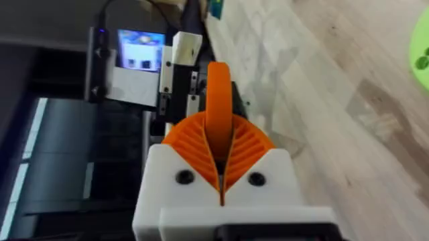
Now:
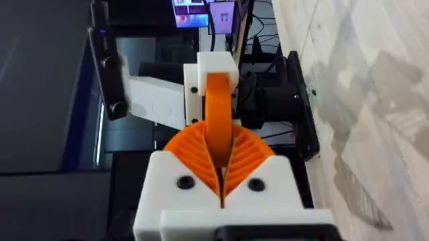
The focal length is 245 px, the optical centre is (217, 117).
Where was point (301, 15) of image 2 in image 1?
[236, 57]
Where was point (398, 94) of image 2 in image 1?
[293, 75]
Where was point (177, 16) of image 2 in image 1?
hidden
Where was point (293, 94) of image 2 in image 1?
[234, 107]
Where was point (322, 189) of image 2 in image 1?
hidden
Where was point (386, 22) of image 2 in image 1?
[283, 41]
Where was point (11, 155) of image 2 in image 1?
out of view
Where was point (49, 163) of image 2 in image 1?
out of view
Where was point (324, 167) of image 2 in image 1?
hidden
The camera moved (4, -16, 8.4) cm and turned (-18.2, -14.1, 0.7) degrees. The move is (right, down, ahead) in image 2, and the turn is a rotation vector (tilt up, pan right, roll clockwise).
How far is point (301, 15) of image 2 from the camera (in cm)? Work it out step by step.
In image 1: (236, 57)
Lens distortion: small
Corrected for the turn = (236, 57) rotated by (18.2, 14.1, -0.7) degrees = (306, -43)
Parallax in y = -43 - 15 = -58 px
Pixels from centre = -43 - 117 = -160 px
Depth = (focal length * move down - pixels from centre * move ahead) / parallax = (245 * (-16) - (-160) * 8.4) / (-58) = (-3920 - (-1344)) / (-58) = -2576 / (-58) = 44.4 cm
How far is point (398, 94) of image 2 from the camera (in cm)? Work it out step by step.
In image 1: (293, 75)
Lens distortion: small
Corrected for the turn = (293, 75) rotated by (18.2, 14.1, -0.7) degrees = (381, -27)
Parallax in y = -27 - 94 = -121 px
Pixels from centre = -27 - 117 = -144 px
Depth = (focal length * move down - pixels from centre * move ahead) / parallax = (245 * (-16) - (-144) * 8.4) / (-121) = (-3920 - (-1209.6)) / (-121) = -2710.4 / (-121) = 22.4 cm
